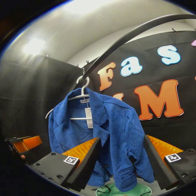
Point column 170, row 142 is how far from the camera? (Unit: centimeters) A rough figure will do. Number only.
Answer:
42
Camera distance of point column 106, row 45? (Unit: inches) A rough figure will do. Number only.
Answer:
56
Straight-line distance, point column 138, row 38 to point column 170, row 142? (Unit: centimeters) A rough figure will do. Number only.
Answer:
124
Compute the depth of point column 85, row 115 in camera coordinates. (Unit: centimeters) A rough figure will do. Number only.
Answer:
35
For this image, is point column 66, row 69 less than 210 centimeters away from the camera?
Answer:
Yes
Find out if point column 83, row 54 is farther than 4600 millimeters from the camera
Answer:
No
